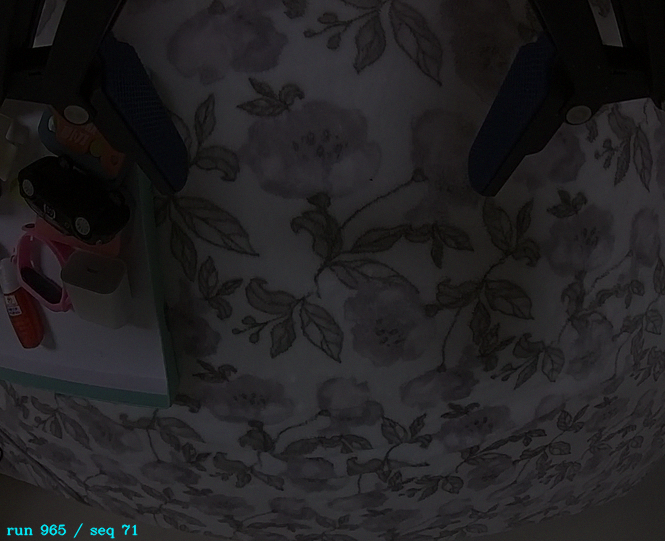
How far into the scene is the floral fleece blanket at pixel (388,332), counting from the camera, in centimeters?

Roughly 25.4 cm.

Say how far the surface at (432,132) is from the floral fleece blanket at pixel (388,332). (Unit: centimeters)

Roughly 13.7 cm.

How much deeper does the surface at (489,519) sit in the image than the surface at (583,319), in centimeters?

Roughly 15.3 cm.

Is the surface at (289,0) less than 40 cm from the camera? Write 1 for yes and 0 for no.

1

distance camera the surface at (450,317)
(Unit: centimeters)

Roughly 25.2 cm.

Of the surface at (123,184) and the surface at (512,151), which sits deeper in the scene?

The surface at (123,184).

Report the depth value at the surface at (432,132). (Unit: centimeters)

Roughly 19.7 cm.

